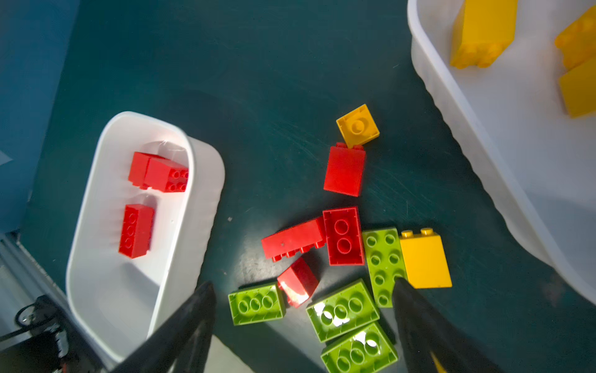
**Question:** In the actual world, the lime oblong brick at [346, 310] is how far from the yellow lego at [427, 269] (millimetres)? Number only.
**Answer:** 81

